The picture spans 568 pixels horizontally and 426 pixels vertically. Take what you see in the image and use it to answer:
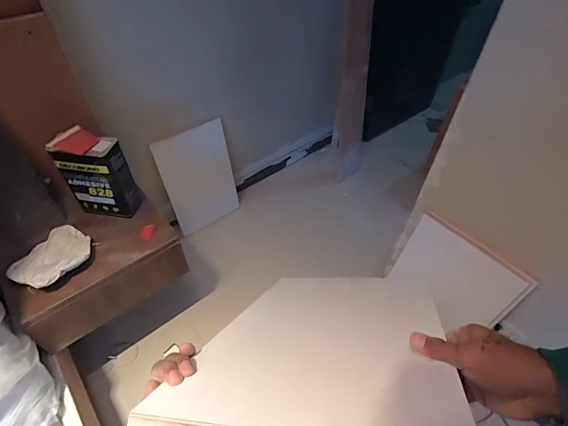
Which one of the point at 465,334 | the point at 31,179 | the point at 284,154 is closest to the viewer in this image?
the point at 465,334

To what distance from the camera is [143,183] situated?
4.833 feet

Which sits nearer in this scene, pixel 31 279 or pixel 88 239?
pixel 31 279

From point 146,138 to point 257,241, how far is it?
772mm

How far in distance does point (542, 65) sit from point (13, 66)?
1.325m

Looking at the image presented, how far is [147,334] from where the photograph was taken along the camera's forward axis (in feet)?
4.280

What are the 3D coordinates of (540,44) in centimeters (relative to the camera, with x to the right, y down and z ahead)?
(60.9, -40.0, 79.8)

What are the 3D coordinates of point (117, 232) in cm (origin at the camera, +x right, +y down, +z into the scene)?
(-51.4, 6.0, 106.1)

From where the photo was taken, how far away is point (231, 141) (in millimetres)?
1594

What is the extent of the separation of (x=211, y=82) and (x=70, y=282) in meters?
0.796

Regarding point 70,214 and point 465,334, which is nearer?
point 465,334

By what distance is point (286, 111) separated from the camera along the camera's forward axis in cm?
155.9

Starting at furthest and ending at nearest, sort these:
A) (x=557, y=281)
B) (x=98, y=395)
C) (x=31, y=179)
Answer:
(x=98, y=395)
(x=31, y=179)
(x=557, y=281)

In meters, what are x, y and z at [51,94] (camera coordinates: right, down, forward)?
(-0.617, -0.314, 0.911)

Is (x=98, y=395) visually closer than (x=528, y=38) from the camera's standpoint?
No

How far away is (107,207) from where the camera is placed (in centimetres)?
103.0

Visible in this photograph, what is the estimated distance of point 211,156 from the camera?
61.61 inches

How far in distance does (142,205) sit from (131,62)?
0.496m

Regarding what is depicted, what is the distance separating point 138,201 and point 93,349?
593 mm

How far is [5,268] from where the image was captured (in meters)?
0.926

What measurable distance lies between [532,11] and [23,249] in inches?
54.28

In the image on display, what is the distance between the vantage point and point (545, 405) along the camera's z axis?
1.039 ft

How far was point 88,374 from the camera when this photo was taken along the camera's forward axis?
3.881ft
